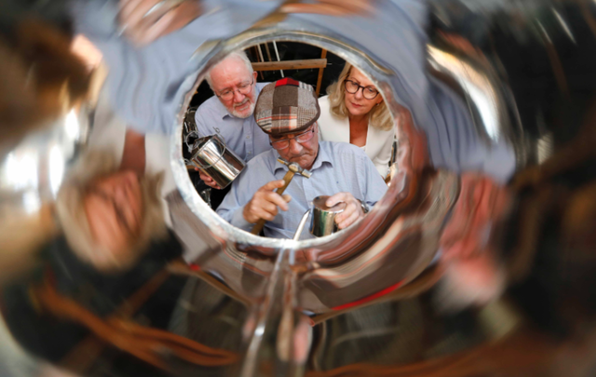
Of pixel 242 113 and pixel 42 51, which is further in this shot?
pixel 242 113

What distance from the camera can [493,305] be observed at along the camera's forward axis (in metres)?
0.32

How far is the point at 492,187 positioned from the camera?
403mm

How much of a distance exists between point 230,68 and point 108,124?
0.68m

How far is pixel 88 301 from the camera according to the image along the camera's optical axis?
13.7 inches

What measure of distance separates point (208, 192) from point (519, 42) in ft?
3.65

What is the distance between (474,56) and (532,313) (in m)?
0.28

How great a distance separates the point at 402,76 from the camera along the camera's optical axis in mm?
502

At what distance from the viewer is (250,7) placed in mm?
474

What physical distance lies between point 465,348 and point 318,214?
21.7 inches

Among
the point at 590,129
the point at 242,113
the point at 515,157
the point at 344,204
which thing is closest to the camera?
the point at 590,129

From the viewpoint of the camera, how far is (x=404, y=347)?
1.04 feet

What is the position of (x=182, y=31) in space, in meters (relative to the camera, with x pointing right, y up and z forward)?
(-0.16, 0.22, 0.47)

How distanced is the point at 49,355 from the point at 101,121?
282mm

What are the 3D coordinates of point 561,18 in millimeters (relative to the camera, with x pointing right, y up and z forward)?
(250, 162, 321)

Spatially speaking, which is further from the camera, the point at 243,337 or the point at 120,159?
the point at 120,159

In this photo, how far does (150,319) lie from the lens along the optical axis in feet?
1.18

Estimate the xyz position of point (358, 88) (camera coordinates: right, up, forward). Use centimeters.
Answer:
(19, 32, 109)

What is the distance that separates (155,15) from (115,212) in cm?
26

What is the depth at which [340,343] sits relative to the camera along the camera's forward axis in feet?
1.12

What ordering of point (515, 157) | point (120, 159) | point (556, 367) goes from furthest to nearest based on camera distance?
point (120, 159) → point (515, 157) → point (556, 367)

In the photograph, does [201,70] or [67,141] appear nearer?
[67,141]

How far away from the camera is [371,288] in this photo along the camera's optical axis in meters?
0.44
